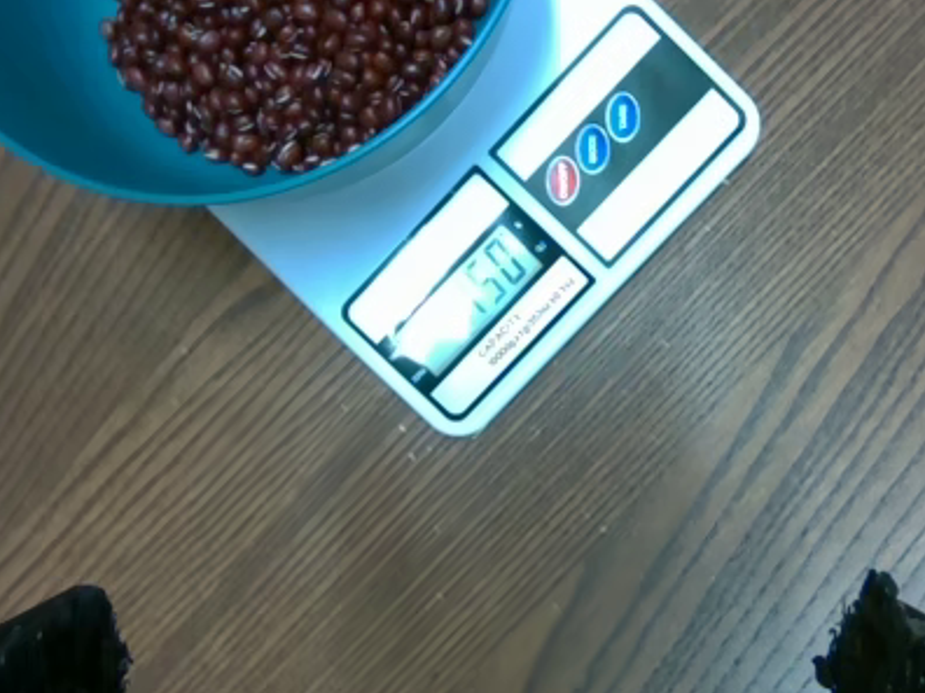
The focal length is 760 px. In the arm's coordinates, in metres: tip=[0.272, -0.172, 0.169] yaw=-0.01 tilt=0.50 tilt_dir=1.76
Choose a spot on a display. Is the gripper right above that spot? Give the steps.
Display: at (498, 269)
Spot straight below the gripper: (544, 476)
Gap right in the image ≈ -0.016 m
Gap up in the image ≈ 0.070 m
Image right, in the arm's axes = (cos(yaw), sin(yaw)) = (cos(-0.01), sin(-0.01)) = (1.000, -0.010)
Image up, in the arm's axes = (-sin(yaw), cos(yaw)) = (0.010, 1.000)
Move = gap right · image right + gap up · image up = -0.016 · (1.000, -0.010) + 0.070 · (0.010, 1.000) = (-0.015, 0.070) m
Goal = tip + move = (0.272, -0.172) + (-0.015, 0.070) = (0.257, -0.102) m
Distance to move = √((-0.015)² + 0.070²) = 0.072 m
Lined up (within 0.02 m)? 0.072 ≥ 0.02, so no
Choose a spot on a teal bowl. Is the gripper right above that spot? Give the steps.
Teal bowl: at (5, 3)
Spot straight below the gripper: (544, 476)
Gap right in the image ≈ -0.153 m
Gap up in the image ≈ 0.139 m
Image right, in the arm's axes = (cos(yaw), sin(yaw)) = (cos(-0.01), sin(-0.01)) = (1.000, -0.010)
Image up, in the arm's axes = (-sin(yaw), cos(yaw)) = (0.010, 1.000)
Move = gap right · image right + gap up · image up = -0.153 · (1.000, -0.010) + 0.139 · (0.010, 1.000) = (-0.152, 0.141) m
Goal = tip + move = (0.272, -0.172) + (-0.152, 0.141) = (0.120, -0.031) m
Distance to move = √((-0.152)² + 0.141²) = 0.207 m
Lined up (within 0.02 m)? 0.207 ≥ 0.02, so no
